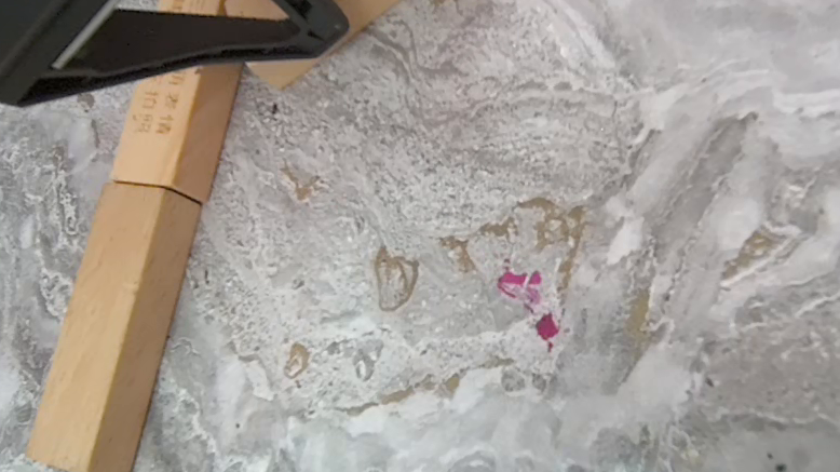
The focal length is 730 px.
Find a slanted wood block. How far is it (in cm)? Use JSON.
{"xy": [134, 266], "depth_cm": 20.1}
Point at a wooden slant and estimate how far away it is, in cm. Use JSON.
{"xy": [170, 144], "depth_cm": 20.6}
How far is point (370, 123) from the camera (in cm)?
20.2
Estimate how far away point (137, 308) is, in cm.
20.0
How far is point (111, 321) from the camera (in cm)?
20.0
